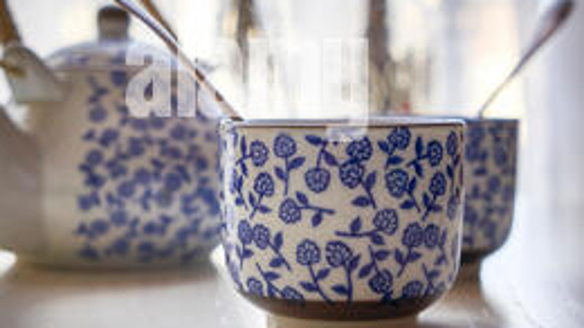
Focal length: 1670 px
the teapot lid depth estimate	81 centimeters
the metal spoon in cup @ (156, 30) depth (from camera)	66 centimeters
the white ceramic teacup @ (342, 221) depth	62 centimeters
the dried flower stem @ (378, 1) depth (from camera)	87 centimeters
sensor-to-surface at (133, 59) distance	80 centimeters
